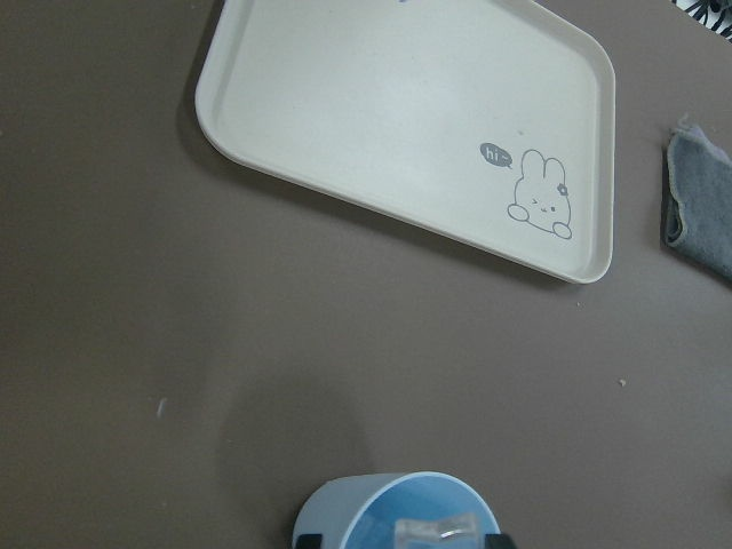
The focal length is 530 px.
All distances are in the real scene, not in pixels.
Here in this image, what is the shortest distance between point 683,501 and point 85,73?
0.47 metres

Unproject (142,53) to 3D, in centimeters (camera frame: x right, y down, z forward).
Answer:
(-12.1, -12.1, 28.7)

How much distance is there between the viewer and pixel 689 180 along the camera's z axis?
18.25 inches

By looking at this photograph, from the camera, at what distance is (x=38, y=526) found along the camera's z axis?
0.22 meters

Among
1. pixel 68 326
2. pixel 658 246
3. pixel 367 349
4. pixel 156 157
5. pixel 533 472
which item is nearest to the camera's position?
pixel 68 326

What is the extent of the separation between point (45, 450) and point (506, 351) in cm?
26.0

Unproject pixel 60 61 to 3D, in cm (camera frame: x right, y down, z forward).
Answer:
(-15.5, -10.9, 26.8)

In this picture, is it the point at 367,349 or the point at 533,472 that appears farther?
the point at 533,472

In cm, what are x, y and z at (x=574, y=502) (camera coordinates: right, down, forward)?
(13.5, 14.6, 34.4)

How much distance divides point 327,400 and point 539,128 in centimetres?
26.5

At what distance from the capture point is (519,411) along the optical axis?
34.2 cm

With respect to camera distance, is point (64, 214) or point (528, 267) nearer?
point (64, 214)

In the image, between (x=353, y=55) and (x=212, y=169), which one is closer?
(x=212, y=169)

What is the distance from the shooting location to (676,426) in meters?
0.40

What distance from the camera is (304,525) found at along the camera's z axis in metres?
0.25

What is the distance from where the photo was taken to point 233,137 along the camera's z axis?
296mm

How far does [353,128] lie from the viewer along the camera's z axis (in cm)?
33.4

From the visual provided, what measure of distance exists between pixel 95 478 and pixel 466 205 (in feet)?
0.86

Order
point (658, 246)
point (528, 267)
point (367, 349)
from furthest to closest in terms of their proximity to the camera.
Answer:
point (658, 246)
point (528, 267)
point (367, 349)

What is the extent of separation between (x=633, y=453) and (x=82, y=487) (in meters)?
0.35

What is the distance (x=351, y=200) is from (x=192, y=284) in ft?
0.34

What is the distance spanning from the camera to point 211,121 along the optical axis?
29.0 cm

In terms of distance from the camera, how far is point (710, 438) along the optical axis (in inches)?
16.32
